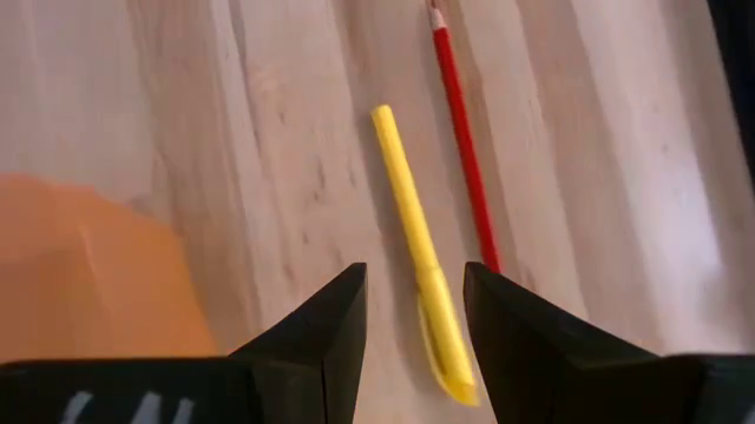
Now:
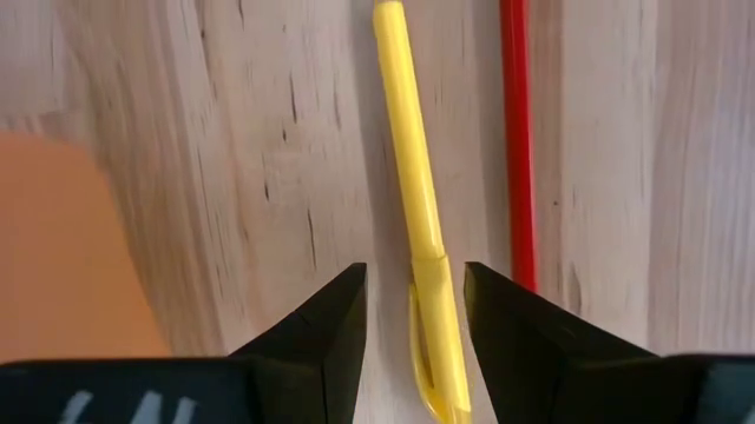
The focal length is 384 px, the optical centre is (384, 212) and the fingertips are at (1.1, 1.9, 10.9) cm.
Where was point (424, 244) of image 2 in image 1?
[424, 258]
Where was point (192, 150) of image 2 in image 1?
[248, 215]
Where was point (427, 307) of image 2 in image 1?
[432, 309]
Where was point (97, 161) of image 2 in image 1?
[172, 229]
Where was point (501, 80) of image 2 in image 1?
[457, 149]
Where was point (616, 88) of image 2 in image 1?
[527, 145]
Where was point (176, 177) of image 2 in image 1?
[234, 236]
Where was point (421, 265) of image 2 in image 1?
[423, 275]
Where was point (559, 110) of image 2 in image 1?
[496, 162]
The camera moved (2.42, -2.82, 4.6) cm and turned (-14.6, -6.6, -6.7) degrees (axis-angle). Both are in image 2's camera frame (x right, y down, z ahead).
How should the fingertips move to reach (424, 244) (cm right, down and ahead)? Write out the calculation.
Match in image 1: (424, 258)
Lens distortion: small
Corrected for the turn = (424, 258) rotated by (14.6, 6.6, 6.7) degrees = (470, 167)
Disparity in y = 167 - 244 = -77 px
Pixels from centre = 167 - 212 = -45 px
Depth = (focal length × move down - pixels from centre × move ahead) / disparity = (384 × (-2.82) - (-45) × 4.6) / (-77) = (-1082.88 - (-207)) / (-77) = -875.88 / (-77) = 11.4 cm
Right of the camera = (x - centre x) × depth / focal length = (424 - 384) × 11.4 / 384 = 1.2 cm
Down from the camera = (y - centre y) × depth / focal length = (244 - 212) × 11.4 / 384 = 1.0 cm
From the fingertips = (right, down, depth) - fingertips = (1.2, 1.0, 11.4) - (1.1, 1.9, 10.9) = (0.1, -0.9, 0.5) cm
Would closing now pinch that exact spot? maybe
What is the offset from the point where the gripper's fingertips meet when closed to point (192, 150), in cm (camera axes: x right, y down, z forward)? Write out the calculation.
Match in image 1: (248, 215)
Lens distortion: small
Corrected for the turn = (248, 215) rotated by (14.6, 6.6, 6.7) degrees = (299, 103)
Disparity in x = 299 - 192 = 107 px
Pixels from centre = 299 - 384 = -85 px
Depth = (focal length × move right - pixels from centre × move ahead) / disparity = (384 × 2.42 - (-85) × 4.6) / 107 = (929.28 - (-391)) / 107 = 1320.28 / 107 = 12.3 cm
Right of the camera = (x - centre x) × depth / focal length = (192 - 384) × 12.3 / 384 = -6.2 cm
Down from the camera = (y - centre y) × depth / focal length = (150 - 212) × 12.3 / 384 = -2.0 cm
From the fingertips = (right, down, depth) - fingertips = (-6.2, -2.0, 12.3) - (1.1, 1.9, 10.9) = (-7.3, -3.9, 1.4) cm
Would closing now pinch that exact spot? no
